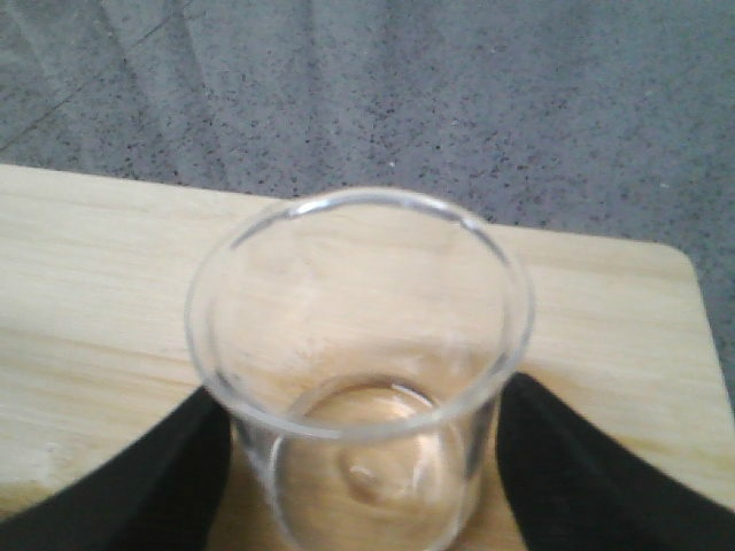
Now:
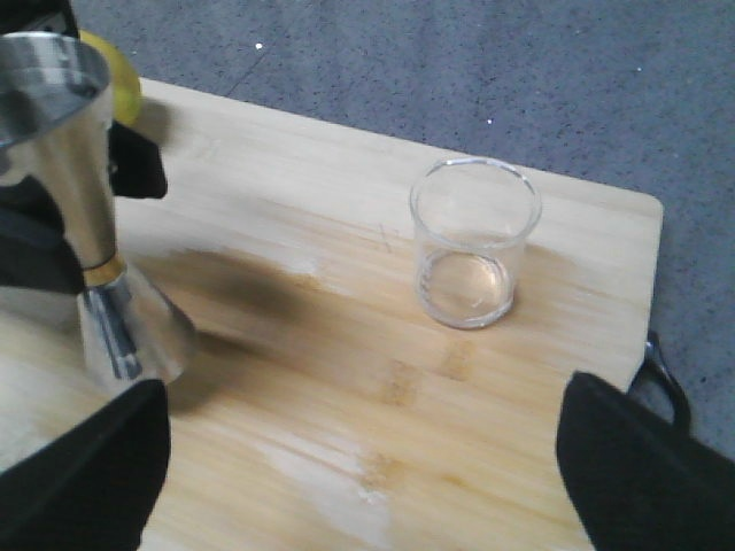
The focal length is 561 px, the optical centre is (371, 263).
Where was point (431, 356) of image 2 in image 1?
out of view
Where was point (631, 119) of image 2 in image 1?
[588, 145]
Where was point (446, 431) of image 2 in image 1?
out of view
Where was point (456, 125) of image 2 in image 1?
[344, 173]
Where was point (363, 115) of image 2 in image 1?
[202, 170]
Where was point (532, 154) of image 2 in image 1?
[461, 203]
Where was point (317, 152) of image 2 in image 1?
[104, 228]
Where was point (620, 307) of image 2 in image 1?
[689, 468]
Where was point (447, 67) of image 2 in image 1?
[326, 101]
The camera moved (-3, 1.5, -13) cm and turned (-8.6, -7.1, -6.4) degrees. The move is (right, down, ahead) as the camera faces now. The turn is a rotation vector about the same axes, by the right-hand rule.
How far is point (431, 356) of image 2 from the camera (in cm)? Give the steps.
Same point in image 1: out of view, so can't triangulate
Depth by eye ≈ 23.8 cm
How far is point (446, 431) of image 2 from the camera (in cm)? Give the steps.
Same point in image 1: out of view, so can't triangulate
Depth by eye ≈ 21.8 cm
